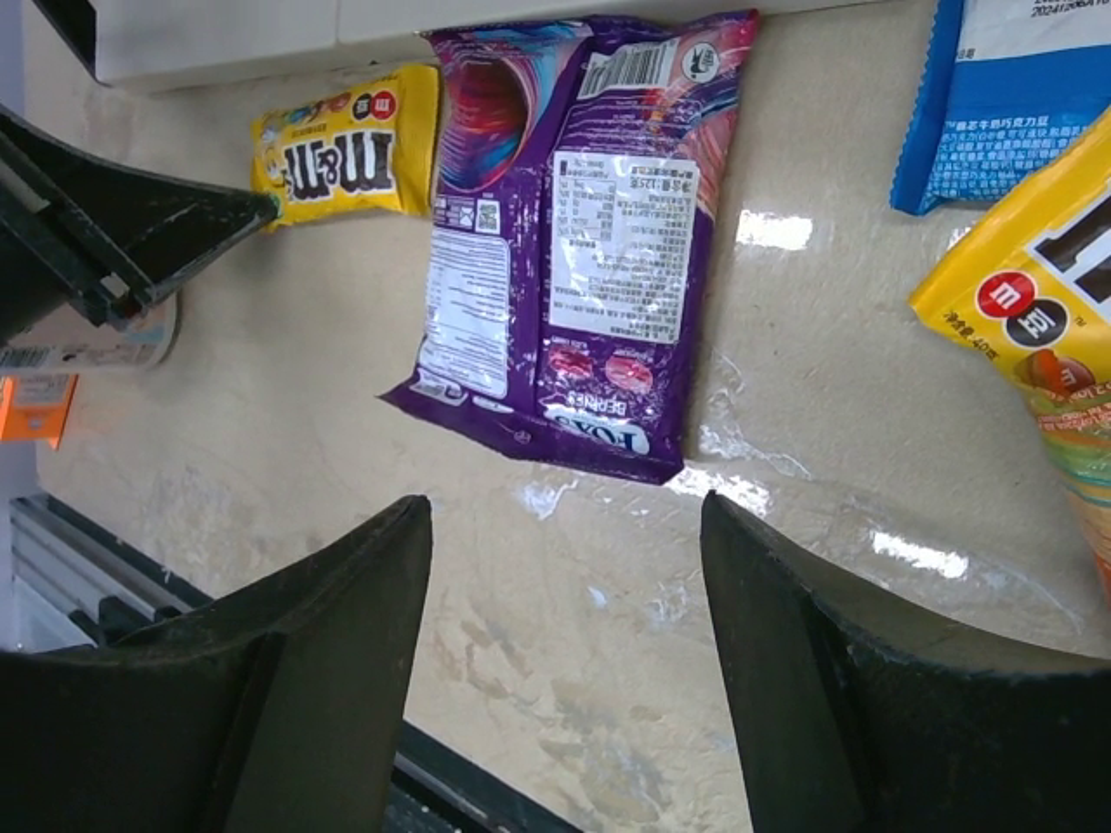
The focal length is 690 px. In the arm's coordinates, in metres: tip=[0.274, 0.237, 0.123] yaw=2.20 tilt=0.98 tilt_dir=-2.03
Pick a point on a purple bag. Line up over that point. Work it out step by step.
Purple bag: pixel (573, 242)
Where the gripper would land: (746, 465)
Gap right in the picture ≈ -0.049 m
Gap up in the picture ≈ 0.078 m
Picture right, in the arm's axes = (cos(yaw), sin(yaw)) = (cos(2.20), sin(2.20)) = (-0.589, 0.808)
Picture up, in the arm's axes = (-sin(yaw), cos(yaw)) = (-0.808, -0.589)
Move = gap right · picture right + gap up · picture up = -0.049 · (-0.589, 0.808) + 0.078 · (-0.808, -0.589) = (-0.034, -0.086) m
Target = tip + move = (0.274, 0.237) + (-0.034, -0.086) = (0.240, 0.151) m
Distance to move = √((-0.034)² + (-0.086)²) = 0.092 m
Already lined up (within 0.02 m)? 0.092 ≥ 0.02, so no
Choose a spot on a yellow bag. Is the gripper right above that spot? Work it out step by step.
Yellow bag: pixel (349, 151)
Where the gripper would land: (746, 465)
Gap right in the picture ≈ -0.173 m
Gap up in the picture ≈ 0.135 m
Picture right, in the arm's axes = (cos(yaw), sin(yaw)) = (cos(2.20), sin(2.20)) = (-0.589, 0.808)
Picture up, in the arm's axes = (-sin(yaw), cos(yaw)) = (-0.808, -0.589)
Move = gap right · picture right + gap up · picture up = -0.173 · (-0.589, 0.808) + 0.135 · (-0.808, -0.589) = (-0.007, -0.219) m
Target = tip + move = (0.274, 0.237) + (-0.007, -0.219) = (0.267, 0.018) m
Distance to move = √((-0.007)² + (-0.219)²) = 0.219 m
Lined up (within 0.02 m)? 0.219 ≥ 0.02, so no
